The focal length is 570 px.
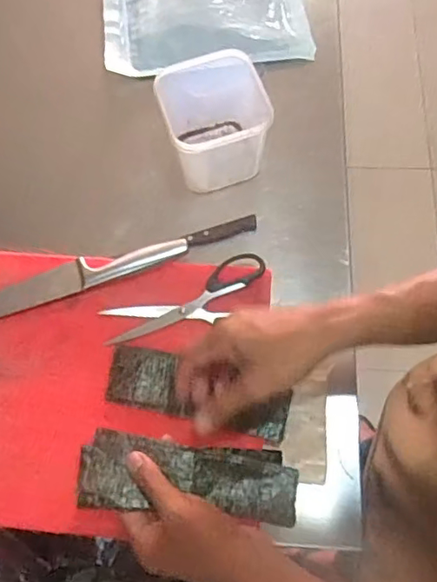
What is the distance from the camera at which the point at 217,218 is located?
68.9cm

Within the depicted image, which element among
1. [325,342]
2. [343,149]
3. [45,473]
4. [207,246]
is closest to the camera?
[325,342]

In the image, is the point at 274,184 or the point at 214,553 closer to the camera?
the point at 214,553

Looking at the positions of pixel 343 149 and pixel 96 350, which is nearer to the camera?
pixel 96 350

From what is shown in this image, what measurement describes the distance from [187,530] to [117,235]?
370mm

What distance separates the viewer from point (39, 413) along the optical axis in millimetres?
600

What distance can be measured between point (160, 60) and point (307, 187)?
0.27m

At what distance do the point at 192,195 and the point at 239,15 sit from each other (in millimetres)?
290

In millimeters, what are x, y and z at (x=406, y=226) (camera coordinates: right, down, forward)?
(568, -198, 1718)

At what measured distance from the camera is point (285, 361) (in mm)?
457

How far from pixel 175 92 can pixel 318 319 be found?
0.40m

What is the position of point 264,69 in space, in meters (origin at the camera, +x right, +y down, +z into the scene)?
(0.063, -0.300, 0.752)

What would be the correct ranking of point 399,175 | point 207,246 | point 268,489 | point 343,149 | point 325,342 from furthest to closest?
point 399,175 > point 343,149 > point 207,246 > point 268,489 > point 325,342

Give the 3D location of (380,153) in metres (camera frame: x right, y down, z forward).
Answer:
(0.462, -0.395, 1.607)

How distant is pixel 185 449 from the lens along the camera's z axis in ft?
1.72

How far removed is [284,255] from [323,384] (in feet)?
0.51

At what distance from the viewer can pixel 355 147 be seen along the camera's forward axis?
160.7 cm

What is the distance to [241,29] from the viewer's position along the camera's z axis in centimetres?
77.2

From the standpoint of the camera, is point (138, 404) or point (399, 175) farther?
point (399, 175)

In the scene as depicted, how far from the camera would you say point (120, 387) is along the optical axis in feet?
1.96

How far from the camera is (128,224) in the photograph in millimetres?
695

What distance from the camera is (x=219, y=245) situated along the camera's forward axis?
26.15 inches

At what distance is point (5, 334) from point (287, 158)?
1.319 feet
